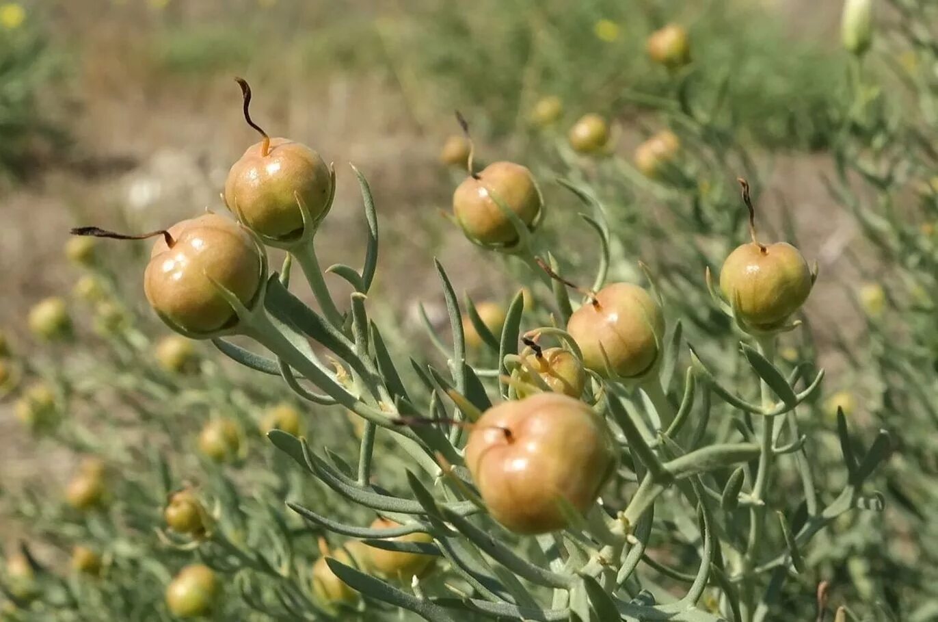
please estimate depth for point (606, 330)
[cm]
12.5 cm
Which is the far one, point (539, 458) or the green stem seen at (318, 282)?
The green stem seen at (318, 282)
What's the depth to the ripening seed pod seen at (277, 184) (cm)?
12.2 cm
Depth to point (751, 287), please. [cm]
12.7 cm
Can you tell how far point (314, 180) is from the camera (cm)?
12.3 cm
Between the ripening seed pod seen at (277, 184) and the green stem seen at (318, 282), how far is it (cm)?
0.9 cm
